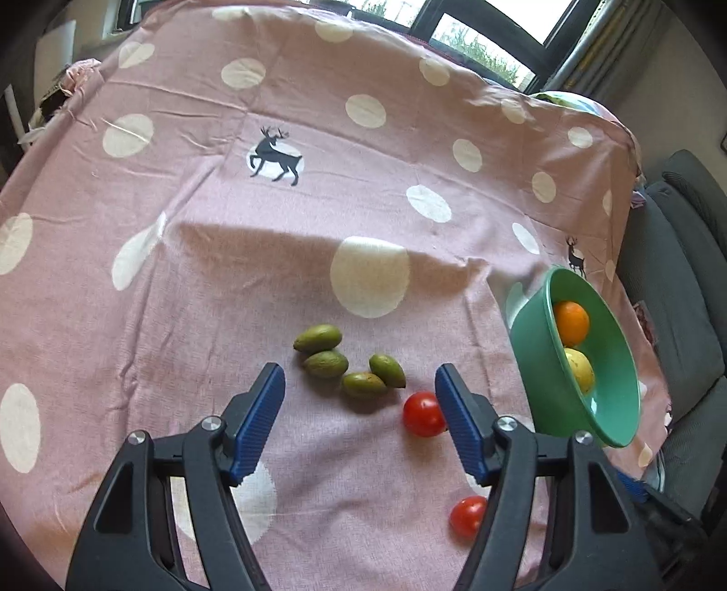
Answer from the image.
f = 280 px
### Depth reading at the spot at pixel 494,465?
About 6.2 centimeters.

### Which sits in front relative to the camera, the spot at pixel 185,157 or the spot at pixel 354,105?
The spot at pixel 185,157.

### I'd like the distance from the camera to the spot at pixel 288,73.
About 30.7 centimeters.

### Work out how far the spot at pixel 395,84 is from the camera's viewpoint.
About 37.0 centimeters.

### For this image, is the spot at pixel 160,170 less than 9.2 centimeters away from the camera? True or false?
False.

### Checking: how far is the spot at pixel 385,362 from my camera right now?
About 18.5 centimeters.

